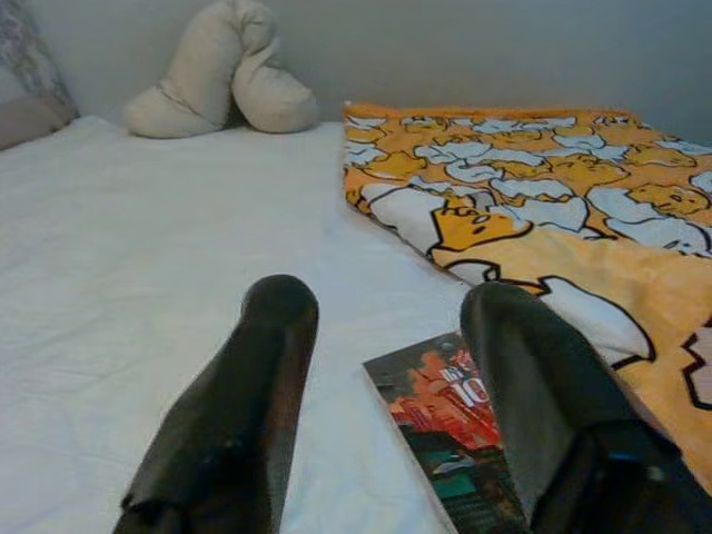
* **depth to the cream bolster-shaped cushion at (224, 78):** 105.2 cm
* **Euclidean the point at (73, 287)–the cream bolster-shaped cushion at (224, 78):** 72.4 cm
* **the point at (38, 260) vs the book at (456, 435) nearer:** The book at (456, 435)
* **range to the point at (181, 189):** 75.2 cm
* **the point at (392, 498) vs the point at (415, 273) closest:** The point at (392, 498)
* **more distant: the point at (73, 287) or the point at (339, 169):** The point at (339, 169)
